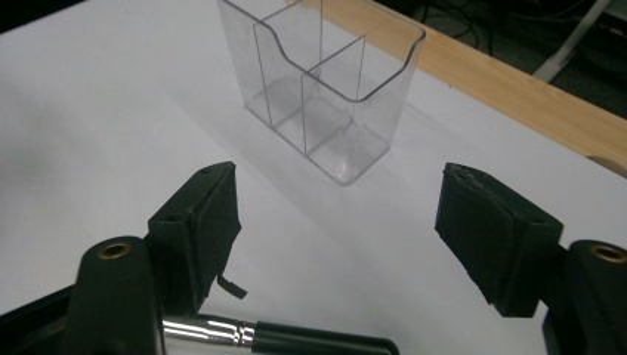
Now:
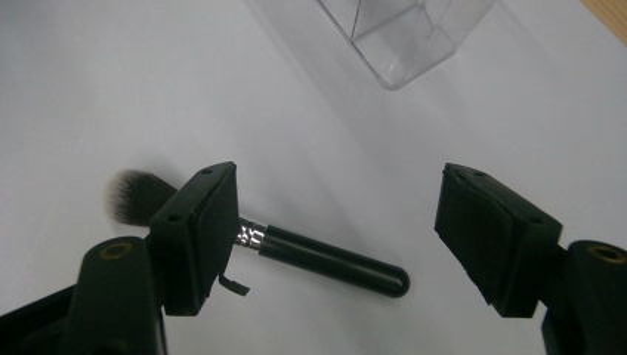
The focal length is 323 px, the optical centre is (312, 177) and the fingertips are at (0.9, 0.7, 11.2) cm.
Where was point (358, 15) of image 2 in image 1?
[306, 134]
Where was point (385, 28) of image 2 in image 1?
[330, 142]
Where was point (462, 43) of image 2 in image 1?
[392, 140]
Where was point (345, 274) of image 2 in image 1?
[335, 354]
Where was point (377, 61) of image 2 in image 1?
[330, 166]
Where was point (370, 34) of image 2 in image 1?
[320, 148]
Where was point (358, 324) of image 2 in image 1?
out of view
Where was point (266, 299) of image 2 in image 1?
out of view
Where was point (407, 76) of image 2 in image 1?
[354, 172]
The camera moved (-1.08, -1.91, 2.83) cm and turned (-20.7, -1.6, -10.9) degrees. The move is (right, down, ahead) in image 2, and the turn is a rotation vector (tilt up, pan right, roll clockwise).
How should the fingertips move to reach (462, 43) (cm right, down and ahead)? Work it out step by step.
Match in image 1: (392, 140)
Lens distortion: small
Without the rotation = (392, 140) rotated by (20.7, 1.6, 10.9) degrees = (429, 30)
Parallax in x = 429 - 462 = -33 px
Pixels from centre = 429 - 312 = 117 px
Depth = (focal length * move right - pixels from centre * move ahead) / parallax = (323 * (-1.08) - 117 * 2.83) / (-33) = (-348.84 - 331.11) / (-33) = -679.95 / (-33) = 20.6 cm
Right of the camera = (x - centre x) * depth / focal length = (462 - 312) * 20.6 / 323 = 9.6 cm
Down from the camera = (y - centre y) * depth / focal length = (43 - 177) * 20.6 / 323 = -8.5 cm
Offset = (right, down, depth) - fingertips = (9.6, -8.5, 20.6) - (0.9, 0.7, 11.2) = (8.7, -9.2, 9.4) cm
Between the fingers? no
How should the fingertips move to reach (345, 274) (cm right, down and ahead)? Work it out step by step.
Match in image 1: (335, 354)
Lens distortion: small
Without the rotation = (335, 354) rotated by (20.7, 1.6, 10.9) degrees = (321, 225)
Parallax in y = 225 - 274 = -49 px
Pixels from centre = 225 - 177 = 48 px
Depth = (focal length * move down - pixels from centre * move ahead) / parallax = (323 * (-1.91) - 48 * 2.83) / (-49) = (-616.93 - 135.84) / (-49) = -752.77 / (-49) = 15.4 cm
Right of the camera = (x - centre x) * depth / focal length = (345 - 312) * 15.4 / 323 = 1.6 cm
Down from the camera = (y - centre y) * depth / focal length = (274 - 177) * 15.4 / 323 = 4.6 cm
Offset = (right, down, depth) - fingertips = (1.6, 4.6, 15.4) - (0.9, 0.7, 11.2) = (0.7, 3.9, 4.2) cm
Between the fingers? no
